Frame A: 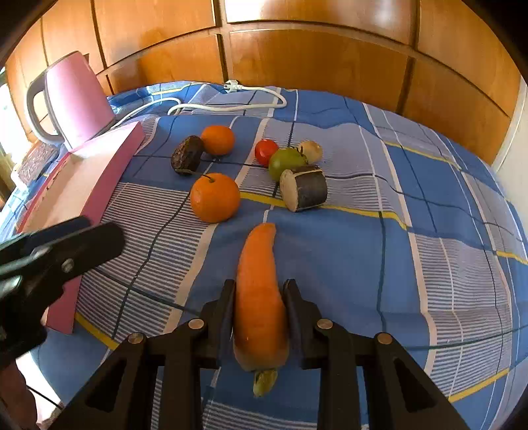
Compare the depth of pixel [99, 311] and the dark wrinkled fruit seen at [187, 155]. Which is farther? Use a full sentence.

Of pixel [99, 311] and the dark wrinkled fruit seen at [187, 155], the more distant from the viewpoint is the dark wrinkled fruit seen at [187, 155].

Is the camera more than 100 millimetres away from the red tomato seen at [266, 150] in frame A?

Yes

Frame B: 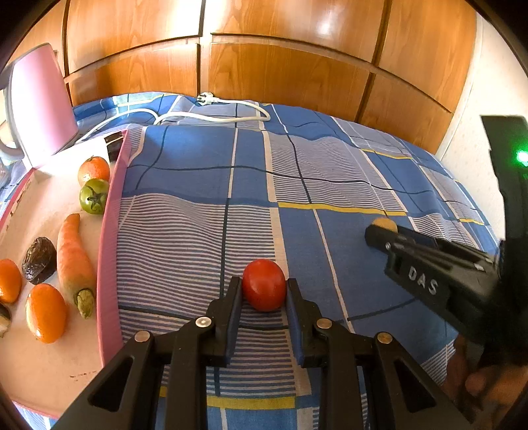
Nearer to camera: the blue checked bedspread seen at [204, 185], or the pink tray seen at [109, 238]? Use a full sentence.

In the comparison between the blue checked bedspread seen at [204, 185] and the pink tray seen at [109, 238], the closer to the camera is the pink tray.

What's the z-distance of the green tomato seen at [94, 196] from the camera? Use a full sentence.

The green tomato seen at [94, 196] lies at roughly 122 millimetres from the camera.

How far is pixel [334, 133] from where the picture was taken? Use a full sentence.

Measured from the camera, pixel [334, 133] is 299 millimetres away.

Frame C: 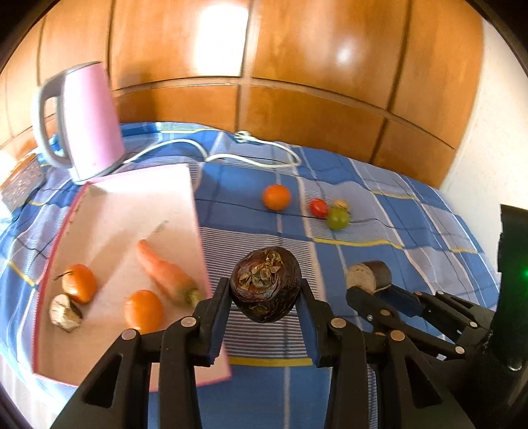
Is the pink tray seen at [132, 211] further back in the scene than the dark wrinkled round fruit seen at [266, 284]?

Yes

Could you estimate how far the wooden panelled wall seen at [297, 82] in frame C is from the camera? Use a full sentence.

Seen from the camera, the wooden panelled wall seen at [297, 82] in frame C lies at a depth of 374 millimetres.

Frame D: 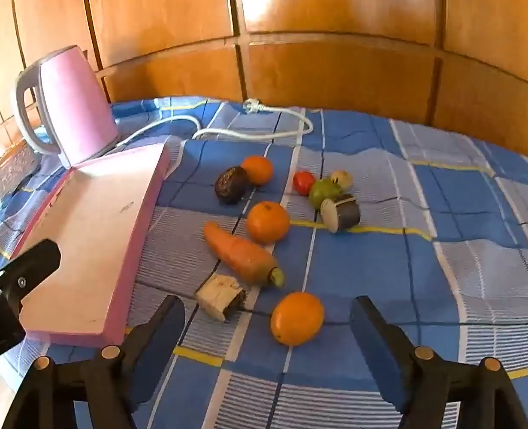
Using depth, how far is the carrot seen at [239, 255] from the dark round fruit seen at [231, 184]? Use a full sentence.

Between the carrot seen at [239, 255] and the dark round fruit seen at [231, 184], the distance is 101 millimetres.

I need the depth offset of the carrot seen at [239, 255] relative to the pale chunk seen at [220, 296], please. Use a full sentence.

The camera's distance to the carrot seen at [239, 255] is greater than its distance to the pale chunk seen at [220, 296] by 32 millimetres.

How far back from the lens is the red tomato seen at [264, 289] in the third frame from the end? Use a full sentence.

Seen from the camera, the red tomato seen at [264, 289] in the third frame from the end lies at a depth of 107 millimetres.

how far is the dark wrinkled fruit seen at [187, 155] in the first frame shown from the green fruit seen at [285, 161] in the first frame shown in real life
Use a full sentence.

Between the green fruit seen at [285, 161] in the first frame shown and the dark wrinkled fruit seen at [187, 155] in the first frame shown, the distance is 95 millimetres.

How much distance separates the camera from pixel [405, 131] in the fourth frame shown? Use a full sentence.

Pixel [405, 131] in the fourth frame shown lies at roughly 406 millimetres from the camera.

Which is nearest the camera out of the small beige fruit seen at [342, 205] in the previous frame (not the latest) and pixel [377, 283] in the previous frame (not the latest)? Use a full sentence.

Between pixel [377, 283] in the previous frame (not the latest) and the small beige fruit seen at [342, 205] in the previous frame (not the latest), the nearer to the camera turns out to be pixel [377, 283] in the previous frame (not the latest).

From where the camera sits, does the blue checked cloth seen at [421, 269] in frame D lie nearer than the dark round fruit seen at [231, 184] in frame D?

Yes

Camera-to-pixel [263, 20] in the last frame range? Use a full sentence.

Pixel [263, 20] in the last frame lies at roughly 395 millimetres from the camera.

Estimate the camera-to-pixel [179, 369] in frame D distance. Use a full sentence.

Pixel [179, 369] in frame D sits 155 millimetres from the camera.

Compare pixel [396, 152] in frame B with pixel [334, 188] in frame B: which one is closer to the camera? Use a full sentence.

Of pixel [396, 152] in frame B and pixel [334, 188] in frame B, nearest the camera position is pixel [334, 188] in frame B.

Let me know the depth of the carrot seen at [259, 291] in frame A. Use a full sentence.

The depth of the carrot seen at [259, 291] in frame A is 99 millimetres.

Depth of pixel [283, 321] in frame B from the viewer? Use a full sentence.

The camera is separated from pixel [283, 321] in frame B by 111 millimetres.

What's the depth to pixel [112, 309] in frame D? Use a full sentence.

The depth of pixel [112, 309] in frame D is 164 millimetres.

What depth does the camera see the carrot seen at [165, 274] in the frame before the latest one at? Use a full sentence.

The carrot seen at [165, 274] in the frame before the latest one appears at a camera distance of 155 millimetres.

